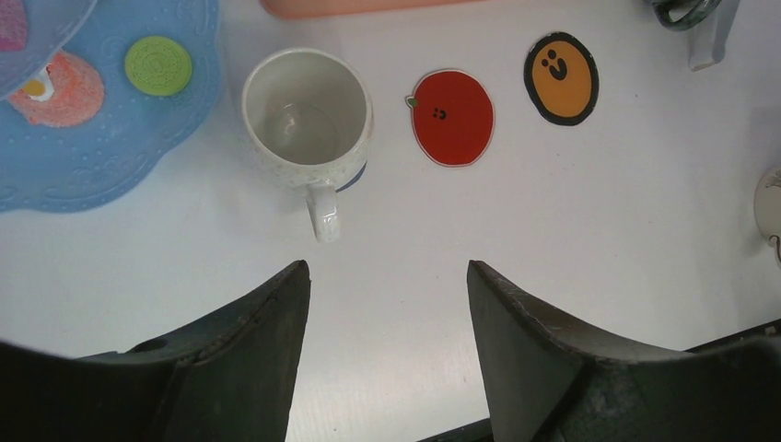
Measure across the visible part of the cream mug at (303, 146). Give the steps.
Actual size ≈ 7.9 cm
Edge pixels: (268, 173), (368, 97)
Size in pixels = √((368 - 268)² + (173 - 97)²) = 126 px
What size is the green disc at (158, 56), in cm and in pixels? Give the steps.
Actual size ≈ 4.4 cm
Edge pixels: (158, 36), (158, 95)
Size in pixels = 95 - 36 = 59 px
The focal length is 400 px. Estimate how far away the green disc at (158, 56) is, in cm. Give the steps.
Distance = focal length × actual size / size in pixels = 400 × 4.4 / 59 = 29.8 cm
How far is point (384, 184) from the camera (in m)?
0.342
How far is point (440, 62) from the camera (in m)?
0.358
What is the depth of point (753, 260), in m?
0.435
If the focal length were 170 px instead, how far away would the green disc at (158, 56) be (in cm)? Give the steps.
Distance = focal length × actual size / size in pixels = 170 × 4.4 / 59 = 12.7 cm
